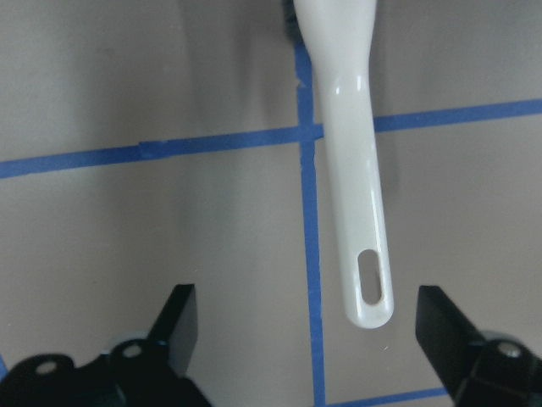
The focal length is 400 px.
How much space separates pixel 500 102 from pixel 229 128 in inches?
6.79

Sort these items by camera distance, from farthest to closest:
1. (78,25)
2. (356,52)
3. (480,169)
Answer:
(480,169) > (78,25) > (356,52)

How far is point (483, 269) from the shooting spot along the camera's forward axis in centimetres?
30.2

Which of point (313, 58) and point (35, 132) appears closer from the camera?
point (313, 58)

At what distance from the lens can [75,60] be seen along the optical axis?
217 mm

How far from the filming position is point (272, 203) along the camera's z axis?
0.862ft

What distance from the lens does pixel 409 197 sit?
10.67 inches

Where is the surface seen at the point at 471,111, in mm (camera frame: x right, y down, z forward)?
(123, -58, 252)

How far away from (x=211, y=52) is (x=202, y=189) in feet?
0.27

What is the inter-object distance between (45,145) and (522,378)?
0.25 metres

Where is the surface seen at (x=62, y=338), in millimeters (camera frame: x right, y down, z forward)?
(-157, 99, 287)

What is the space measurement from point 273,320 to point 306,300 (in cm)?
3.0

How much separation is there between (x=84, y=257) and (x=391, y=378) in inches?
10.35

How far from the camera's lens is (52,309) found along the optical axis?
0.28 m

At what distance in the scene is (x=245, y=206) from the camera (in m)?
0.26

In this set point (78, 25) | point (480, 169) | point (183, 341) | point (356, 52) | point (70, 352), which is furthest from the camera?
point (70, 352)

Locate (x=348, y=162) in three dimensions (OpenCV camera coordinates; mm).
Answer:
(33, -19, 185)

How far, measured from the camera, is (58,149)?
23.4 cm

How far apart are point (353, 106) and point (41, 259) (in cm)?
22.2

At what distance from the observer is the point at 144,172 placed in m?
0.24

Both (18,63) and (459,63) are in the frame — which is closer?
(18,63)

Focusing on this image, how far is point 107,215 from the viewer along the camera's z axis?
254 millimetres

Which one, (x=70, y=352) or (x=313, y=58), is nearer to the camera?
(x=313, y=58)
